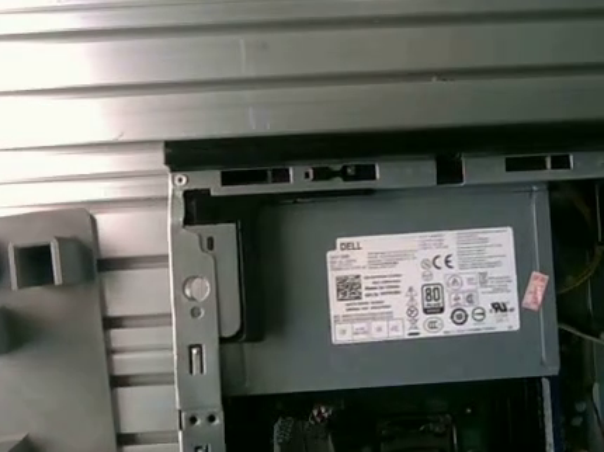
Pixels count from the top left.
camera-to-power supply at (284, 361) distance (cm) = 22.2
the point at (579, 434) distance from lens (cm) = 37.0
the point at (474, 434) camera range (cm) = 37.1
